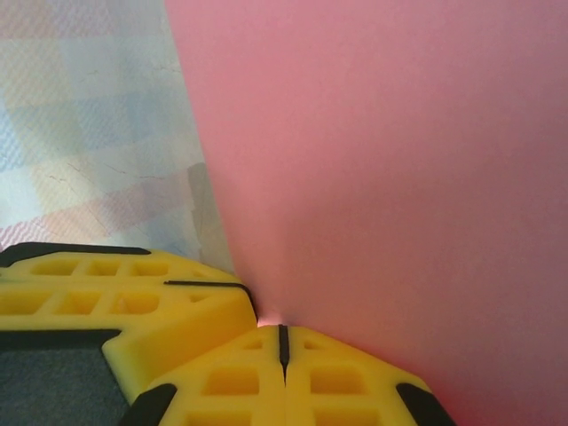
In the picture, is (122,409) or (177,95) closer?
(122,409)

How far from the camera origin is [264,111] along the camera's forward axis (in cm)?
7.2

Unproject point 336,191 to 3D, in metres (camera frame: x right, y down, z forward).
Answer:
(0.011, -0.004, 0.067)

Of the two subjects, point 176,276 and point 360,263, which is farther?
point 176,276

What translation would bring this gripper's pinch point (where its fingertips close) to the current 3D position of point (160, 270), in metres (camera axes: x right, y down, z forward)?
(-0.037, -0.018, 0.011)

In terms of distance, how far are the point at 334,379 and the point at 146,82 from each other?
8.9cm

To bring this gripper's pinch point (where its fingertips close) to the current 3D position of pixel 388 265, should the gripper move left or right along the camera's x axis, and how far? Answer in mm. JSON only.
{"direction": "right", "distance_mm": 19}

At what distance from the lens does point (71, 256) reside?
0.10 meters

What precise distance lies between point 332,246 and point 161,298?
0.04m

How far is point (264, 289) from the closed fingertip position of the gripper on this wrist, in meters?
0.02

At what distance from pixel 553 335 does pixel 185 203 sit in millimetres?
91

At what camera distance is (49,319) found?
0.235ft

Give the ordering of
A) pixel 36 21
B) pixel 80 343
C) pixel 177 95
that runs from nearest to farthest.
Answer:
1. pixel 80 343
2. pixel 177 95
3. pixel 36 21

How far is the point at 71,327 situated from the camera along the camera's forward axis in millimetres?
70

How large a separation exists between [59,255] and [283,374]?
75 mm

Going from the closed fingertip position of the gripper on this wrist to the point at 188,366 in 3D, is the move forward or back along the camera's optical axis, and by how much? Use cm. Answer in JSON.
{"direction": "back", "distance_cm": 2.4}

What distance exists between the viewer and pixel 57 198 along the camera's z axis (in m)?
0.21

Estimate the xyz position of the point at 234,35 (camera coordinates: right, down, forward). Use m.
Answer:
(-0.009, -0.036, 0.070)

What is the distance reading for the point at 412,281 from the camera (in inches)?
2.46

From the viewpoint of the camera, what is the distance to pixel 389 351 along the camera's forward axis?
72mm

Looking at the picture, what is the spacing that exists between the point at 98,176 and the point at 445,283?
141mm

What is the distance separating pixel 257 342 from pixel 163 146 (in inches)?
2.44

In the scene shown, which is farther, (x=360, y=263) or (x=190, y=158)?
(x=190, y=158)

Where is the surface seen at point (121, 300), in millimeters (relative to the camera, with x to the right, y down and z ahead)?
(-38, 21, 84)

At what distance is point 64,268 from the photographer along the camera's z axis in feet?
0.32

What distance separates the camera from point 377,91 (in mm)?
55

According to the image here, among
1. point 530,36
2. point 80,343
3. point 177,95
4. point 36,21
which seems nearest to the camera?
point 530,36
